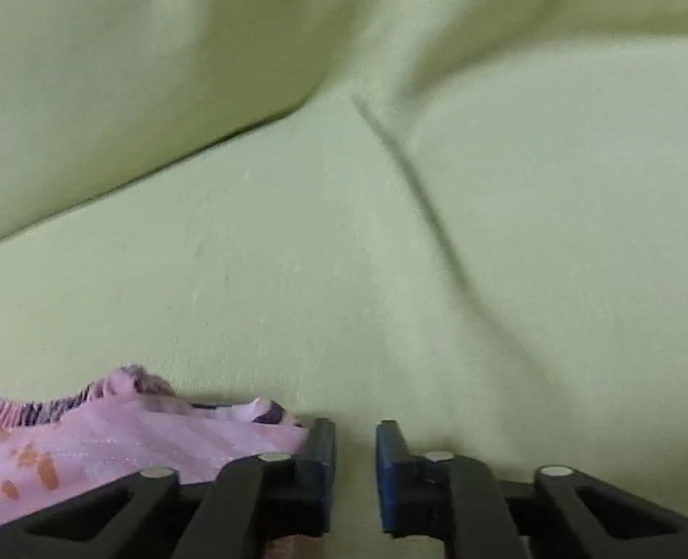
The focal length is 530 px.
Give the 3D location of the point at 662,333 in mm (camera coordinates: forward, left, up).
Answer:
(195, -131, -21)

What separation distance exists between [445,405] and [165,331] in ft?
0.620

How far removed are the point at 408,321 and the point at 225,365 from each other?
0.330 feet

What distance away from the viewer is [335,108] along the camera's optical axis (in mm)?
422

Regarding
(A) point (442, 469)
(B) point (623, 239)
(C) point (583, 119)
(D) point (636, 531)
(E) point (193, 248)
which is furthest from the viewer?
(E) point (193, 248)

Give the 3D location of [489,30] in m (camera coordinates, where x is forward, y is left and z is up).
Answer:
(0.312, -0.092, 0.161)

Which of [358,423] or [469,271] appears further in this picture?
[469,271]

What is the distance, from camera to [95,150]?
1.381ft

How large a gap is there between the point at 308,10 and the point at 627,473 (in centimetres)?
34.7

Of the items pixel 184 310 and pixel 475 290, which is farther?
pixel 184 310

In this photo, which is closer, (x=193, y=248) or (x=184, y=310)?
(x=184, y=310)

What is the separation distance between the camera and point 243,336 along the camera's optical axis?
11.56 inches

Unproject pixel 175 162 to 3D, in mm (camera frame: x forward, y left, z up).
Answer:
(447, 146, 103)

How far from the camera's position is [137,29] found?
0.349m

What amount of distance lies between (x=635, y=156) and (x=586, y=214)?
0.187ft

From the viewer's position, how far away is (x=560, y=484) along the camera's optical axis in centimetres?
8.1

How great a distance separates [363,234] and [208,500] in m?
0.256

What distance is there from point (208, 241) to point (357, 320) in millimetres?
165

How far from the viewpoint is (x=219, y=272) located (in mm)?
350

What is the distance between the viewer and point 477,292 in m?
0.255

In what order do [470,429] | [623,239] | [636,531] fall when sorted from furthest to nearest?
1. [623,239]
2. [470,429]
3. [636,531]

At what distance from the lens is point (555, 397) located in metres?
0.198

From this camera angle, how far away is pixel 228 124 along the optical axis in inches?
16.58
